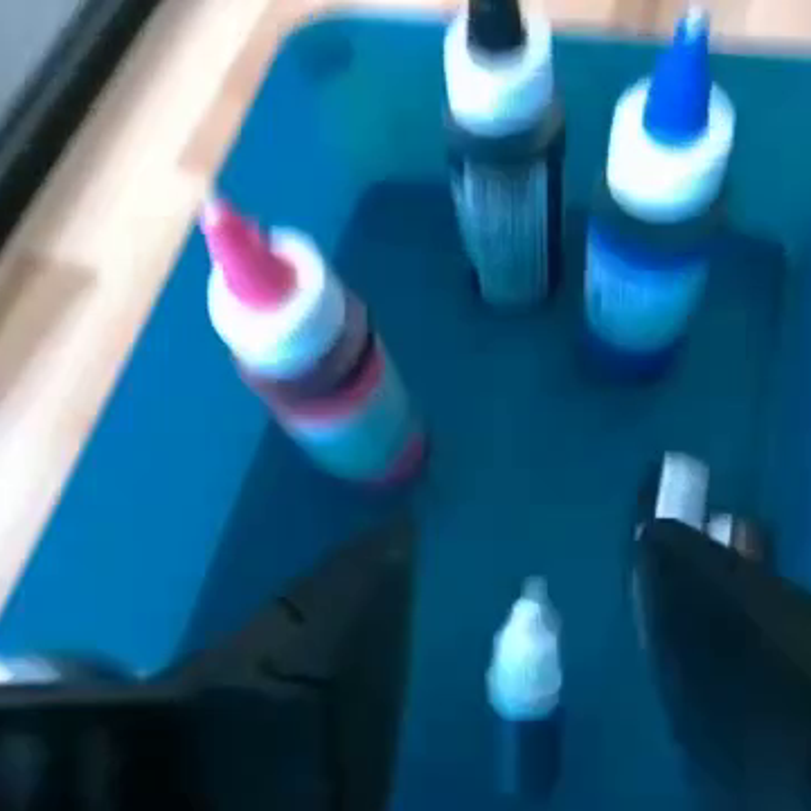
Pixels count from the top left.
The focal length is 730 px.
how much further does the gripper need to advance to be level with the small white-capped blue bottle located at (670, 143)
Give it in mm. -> Approximately 96 millimeters.
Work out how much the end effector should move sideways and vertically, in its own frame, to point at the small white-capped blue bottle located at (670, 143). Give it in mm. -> Move the gripper 41 millimeters right and 57 millimeters up.
